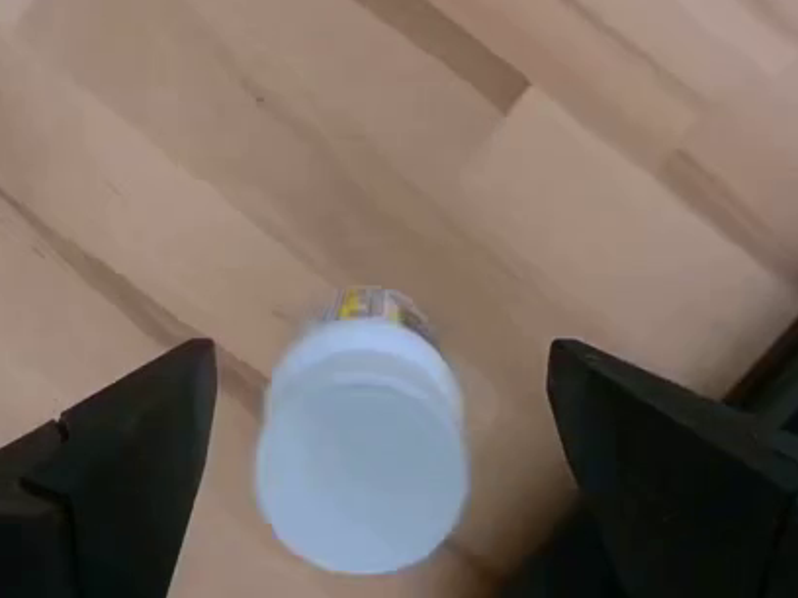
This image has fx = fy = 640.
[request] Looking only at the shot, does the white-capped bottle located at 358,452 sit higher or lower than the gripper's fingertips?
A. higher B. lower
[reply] B. lower
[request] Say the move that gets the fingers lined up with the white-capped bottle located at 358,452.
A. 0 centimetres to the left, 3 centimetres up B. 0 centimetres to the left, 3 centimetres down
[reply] B. 0 centimetres to the left, 3 centimetres down
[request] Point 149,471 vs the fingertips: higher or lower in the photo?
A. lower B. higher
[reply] A. lower
